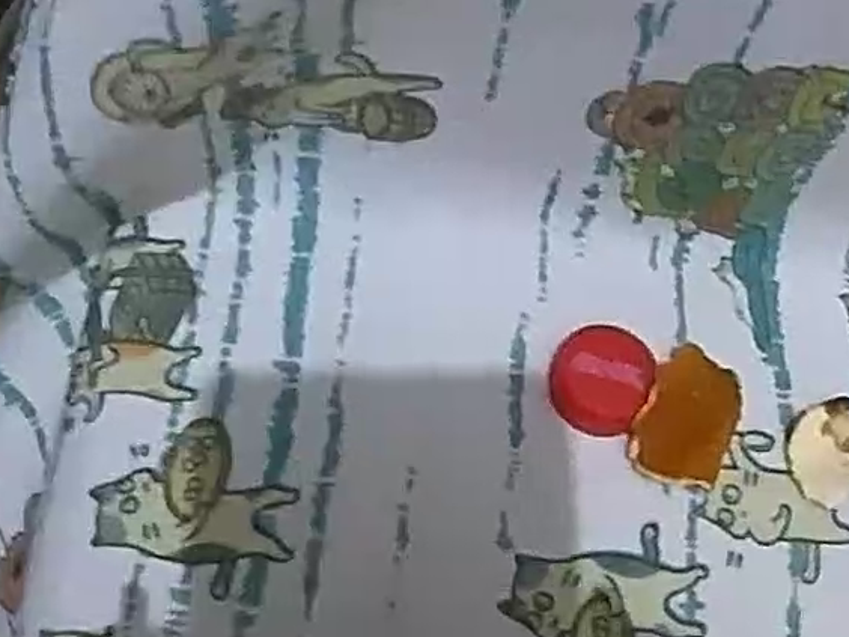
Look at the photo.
Prompt: What does the red cap located at (604, 368) measure across?
Response: Around 0.03 m across.

Prompt: For this image, determine the depth of the red cap located at (604, 368).
Response: Its depth is about 0.24 m.

